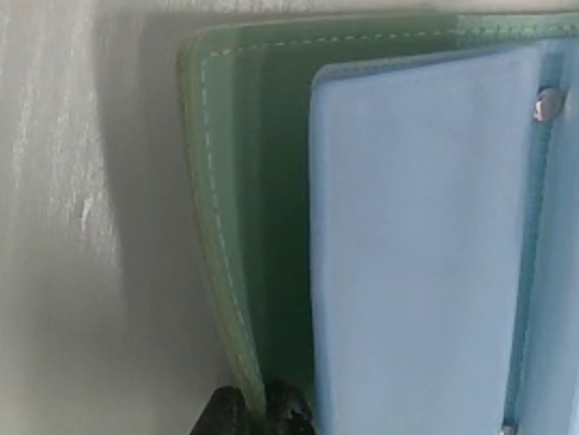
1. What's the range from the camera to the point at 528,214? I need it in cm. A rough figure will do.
15 cm.
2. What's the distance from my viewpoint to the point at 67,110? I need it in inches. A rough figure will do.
5 in.
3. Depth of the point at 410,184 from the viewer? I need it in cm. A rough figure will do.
12 cm.
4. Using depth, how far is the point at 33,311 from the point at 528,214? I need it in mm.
87 mm.
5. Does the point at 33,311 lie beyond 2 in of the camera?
Yes.
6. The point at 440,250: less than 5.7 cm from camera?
No.
